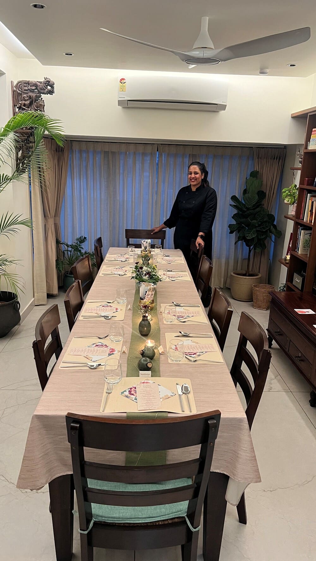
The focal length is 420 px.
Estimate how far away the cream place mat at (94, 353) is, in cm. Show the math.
Opposite edges: (64, 354), (121, 352)
Actual size ≈ 28.4 cm
Size in pixels = √((121 − 64)² + (354 − 352)²) = 57 px
Distance from the camera = focal length × actual size / size in pixels = 420 × 28.4 / 57 = 209.3 cm
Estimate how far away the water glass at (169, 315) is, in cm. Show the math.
Opposite edges: (168, 305), (168, 323)
Actual size ≈ 11.6 cm
Size in pixels = 323 − 305 = 18 px
Distance from the camera = focal length × actual size / size in pixels = 420 × 11.6 / 18 = 270.7 cm
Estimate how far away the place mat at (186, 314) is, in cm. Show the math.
Opposite edges: (159, 312), (205, 313)
Actual size ≈ 29.0 cm
Size in pixels = √((205 − 159)² + (313 − 312)²) = 46 px
Distance from the camera = focal length × actual size / size in pixels = 420 × 29.0 / 46 = 264.8 cm
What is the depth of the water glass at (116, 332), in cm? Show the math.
Opposite edges: (115, 322), (115, 342)
Actual size ≈ 10.6 cm
Size in pixels = 342 − 322 = 20 px
Distance from the camera = focal length × actual size / size in pixels = 420 × 10.6 / 20 = 222.6 cm
